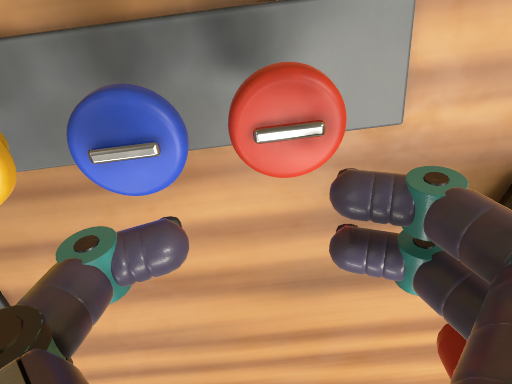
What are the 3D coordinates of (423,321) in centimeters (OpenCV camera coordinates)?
(13.9, 10.7, 30.9)

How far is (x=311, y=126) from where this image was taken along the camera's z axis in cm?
13.1

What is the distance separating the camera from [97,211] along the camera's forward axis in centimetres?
23.6

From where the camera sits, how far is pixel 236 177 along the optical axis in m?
0.23

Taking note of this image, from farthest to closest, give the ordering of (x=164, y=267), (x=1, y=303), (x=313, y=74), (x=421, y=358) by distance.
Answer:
1. (x=421, y=358)
2. (x=1, y=303)
3. (x=313, y=74)
4. (x=164, y=267)

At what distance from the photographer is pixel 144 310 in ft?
0.94

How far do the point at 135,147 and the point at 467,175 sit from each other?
202mm

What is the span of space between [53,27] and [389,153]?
0.19 metres

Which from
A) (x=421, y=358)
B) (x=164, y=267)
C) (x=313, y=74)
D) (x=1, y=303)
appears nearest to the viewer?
(x=164, y=267)

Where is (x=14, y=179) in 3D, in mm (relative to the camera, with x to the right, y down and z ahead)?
(-97, -5, 150)

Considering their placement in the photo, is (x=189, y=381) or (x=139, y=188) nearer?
(x=139, y=188)

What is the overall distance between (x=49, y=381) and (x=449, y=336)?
176 millimetres

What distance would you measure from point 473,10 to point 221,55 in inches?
4.93

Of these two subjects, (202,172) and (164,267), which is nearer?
(164,267)

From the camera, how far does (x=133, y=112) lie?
0.425 ft

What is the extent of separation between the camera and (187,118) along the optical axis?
7.90 inches

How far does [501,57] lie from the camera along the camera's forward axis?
0.20 metres

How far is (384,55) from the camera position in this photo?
0.614 feet

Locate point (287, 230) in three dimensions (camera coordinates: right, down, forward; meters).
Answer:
(0.021, 0.026, 0.251)

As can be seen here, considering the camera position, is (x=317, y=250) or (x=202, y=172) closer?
(x=202, y=172)

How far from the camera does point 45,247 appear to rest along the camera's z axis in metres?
0.25

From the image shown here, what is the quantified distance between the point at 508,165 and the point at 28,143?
11.12 inches

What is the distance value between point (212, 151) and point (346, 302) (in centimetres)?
16.5
